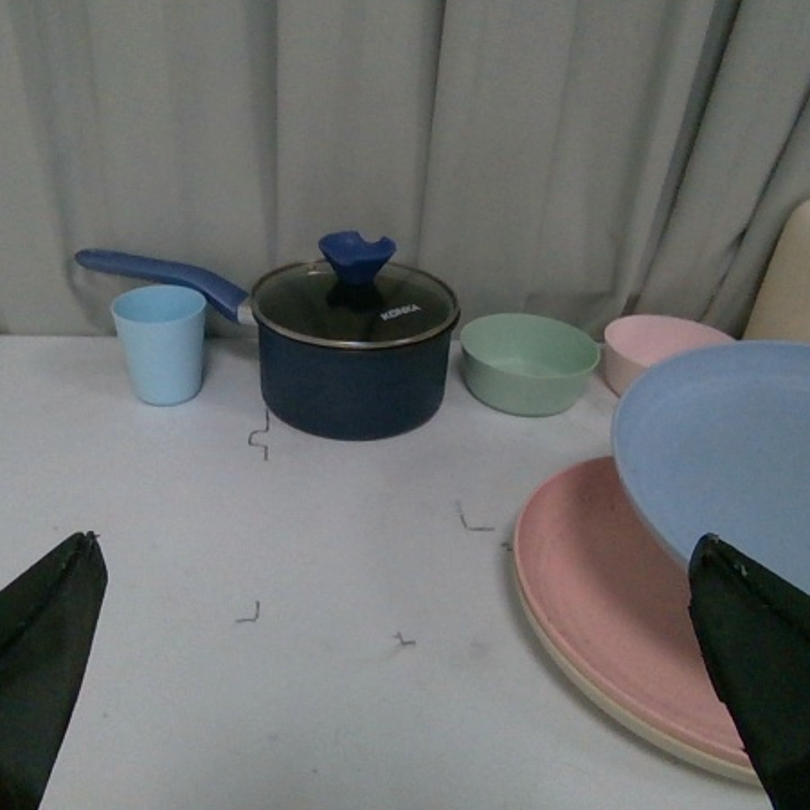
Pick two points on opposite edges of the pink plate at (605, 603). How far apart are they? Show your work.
True span: about 18.1 cm
Edge pixels: (536, 492), (723, 776)
Span in the image = sqrt((723 - 536)^2 + (776 - 492)^2) = 340 px
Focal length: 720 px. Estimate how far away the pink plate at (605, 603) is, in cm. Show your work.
Depth = focal length * true span / span in the image = 720 * 18.1 / 340 = 38.3 cm
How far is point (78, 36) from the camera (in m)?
0.545
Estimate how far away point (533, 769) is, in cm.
33.7
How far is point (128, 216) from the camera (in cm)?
62.2
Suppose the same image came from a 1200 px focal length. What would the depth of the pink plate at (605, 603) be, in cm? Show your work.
Depth = focal length * true span / span in the image = 1200 * 18.1 / 340 = 63.9 cm
